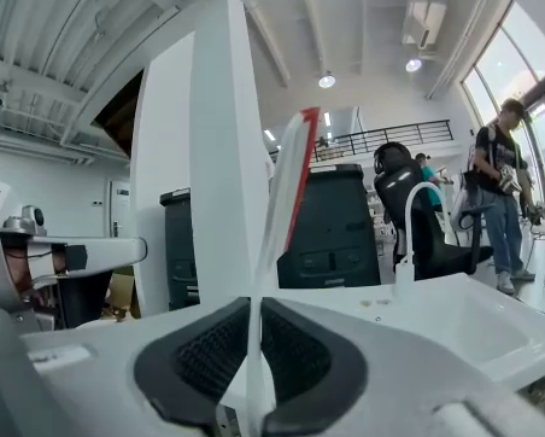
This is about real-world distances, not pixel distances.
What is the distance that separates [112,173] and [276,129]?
5.405 metres

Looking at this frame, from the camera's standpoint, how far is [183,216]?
99.3 centimetres

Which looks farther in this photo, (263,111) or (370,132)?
(263,111)

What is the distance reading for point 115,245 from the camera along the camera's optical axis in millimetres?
127

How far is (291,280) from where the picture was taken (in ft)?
2.942

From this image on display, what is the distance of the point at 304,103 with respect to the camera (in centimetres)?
553.0

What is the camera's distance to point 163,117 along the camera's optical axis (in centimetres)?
122.9

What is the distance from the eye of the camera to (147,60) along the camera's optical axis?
3.462 feet

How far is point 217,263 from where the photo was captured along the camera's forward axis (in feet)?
1.775

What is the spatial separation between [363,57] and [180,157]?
20.434 feet

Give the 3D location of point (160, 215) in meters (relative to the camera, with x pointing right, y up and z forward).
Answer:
(-0.816, 0.013, 1.191)

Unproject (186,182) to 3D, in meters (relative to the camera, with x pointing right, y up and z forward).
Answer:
(-0.754, 0.307, 1.462)

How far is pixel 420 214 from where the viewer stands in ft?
2.731

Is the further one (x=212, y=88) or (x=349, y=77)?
(x=349, y=77)

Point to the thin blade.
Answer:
(285, 199)

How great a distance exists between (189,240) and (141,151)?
76.5 cm

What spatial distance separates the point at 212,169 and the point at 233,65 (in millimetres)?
412

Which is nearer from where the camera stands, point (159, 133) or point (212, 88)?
point (212, 88)

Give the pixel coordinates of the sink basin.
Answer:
(496, 332)
